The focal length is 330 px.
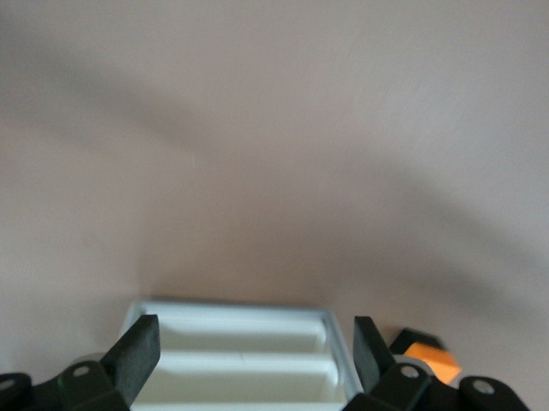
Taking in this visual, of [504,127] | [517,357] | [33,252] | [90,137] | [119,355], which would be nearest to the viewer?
[119,355]

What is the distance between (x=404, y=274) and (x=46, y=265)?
0.492m

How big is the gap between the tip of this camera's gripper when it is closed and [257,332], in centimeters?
34.0

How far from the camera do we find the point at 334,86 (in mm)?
360

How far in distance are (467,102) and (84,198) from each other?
461 mm

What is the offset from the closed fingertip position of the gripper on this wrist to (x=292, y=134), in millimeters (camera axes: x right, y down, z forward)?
(28, -148, 215)

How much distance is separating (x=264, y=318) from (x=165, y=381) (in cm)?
14.8

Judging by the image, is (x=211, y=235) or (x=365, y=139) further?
(x=211, y=235)

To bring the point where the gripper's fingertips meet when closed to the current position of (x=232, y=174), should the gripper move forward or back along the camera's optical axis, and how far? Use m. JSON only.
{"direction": "forward", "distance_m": 0.231}

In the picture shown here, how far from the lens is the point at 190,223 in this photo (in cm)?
42.1

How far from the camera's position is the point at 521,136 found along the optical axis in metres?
0.402

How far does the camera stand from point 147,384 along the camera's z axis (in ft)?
1.329

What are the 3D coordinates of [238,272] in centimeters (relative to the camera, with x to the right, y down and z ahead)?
(-5.4, 8.8, 46.0)

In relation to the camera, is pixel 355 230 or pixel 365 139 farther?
pixel 355 230

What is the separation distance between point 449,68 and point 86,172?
424 millimetres

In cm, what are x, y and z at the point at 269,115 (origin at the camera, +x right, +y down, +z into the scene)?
(-0.8, -10.4, 36.8)

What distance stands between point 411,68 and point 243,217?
0.258 metres

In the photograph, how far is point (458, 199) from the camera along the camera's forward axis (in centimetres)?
43.5

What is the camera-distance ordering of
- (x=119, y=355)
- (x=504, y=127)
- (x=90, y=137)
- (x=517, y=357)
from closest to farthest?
(x=119, y=355) → (x=90, y=137) → (x=504, y=127) → (x=517, y=357)

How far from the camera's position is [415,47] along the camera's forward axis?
34.8 centimetres

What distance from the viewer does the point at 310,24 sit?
33.1cm

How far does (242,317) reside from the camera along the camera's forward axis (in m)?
0.469

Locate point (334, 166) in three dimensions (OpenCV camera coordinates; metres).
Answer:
(0.069, -0.051, 0.401)

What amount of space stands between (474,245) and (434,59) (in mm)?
268

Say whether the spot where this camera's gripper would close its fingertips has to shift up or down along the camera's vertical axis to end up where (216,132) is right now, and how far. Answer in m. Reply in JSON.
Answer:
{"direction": "up", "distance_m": 0.148}

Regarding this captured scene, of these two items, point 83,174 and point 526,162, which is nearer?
point 83,174

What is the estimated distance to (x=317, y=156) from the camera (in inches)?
15.48
